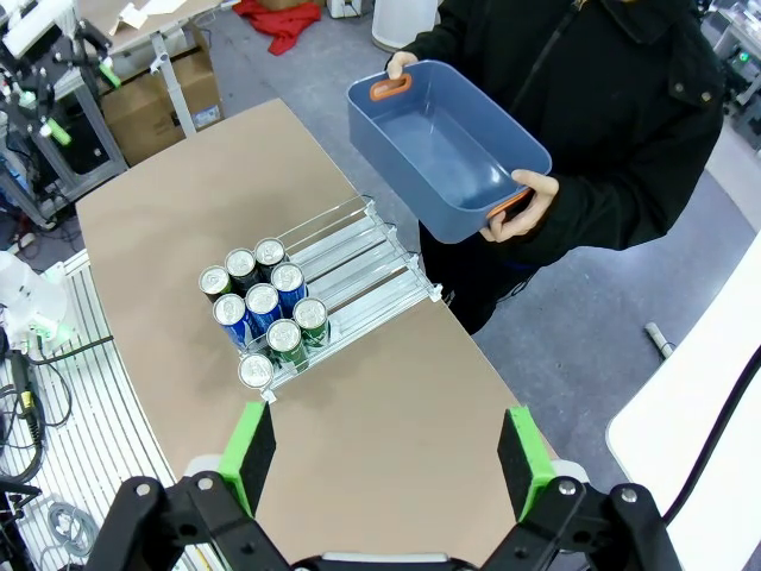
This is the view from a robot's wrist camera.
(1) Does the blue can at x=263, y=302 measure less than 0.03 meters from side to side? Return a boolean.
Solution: False
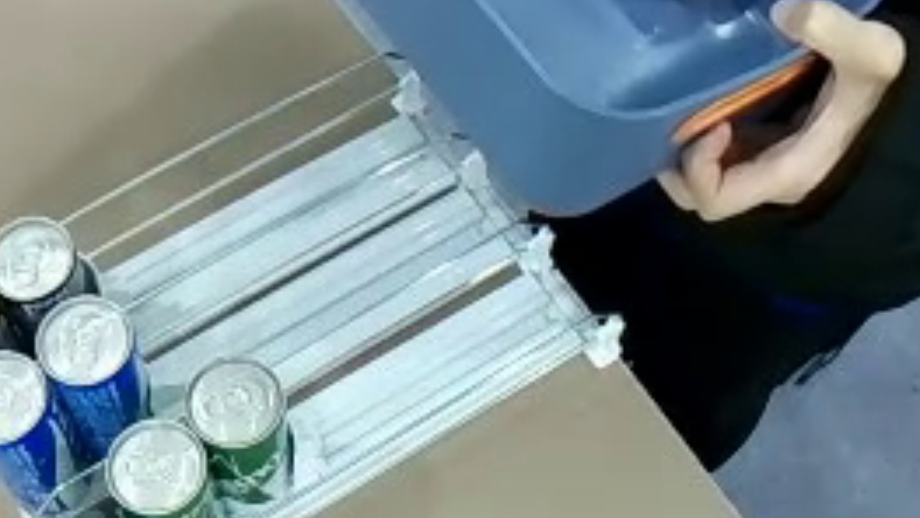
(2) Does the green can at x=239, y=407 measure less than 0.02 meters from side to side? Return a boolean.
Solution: False
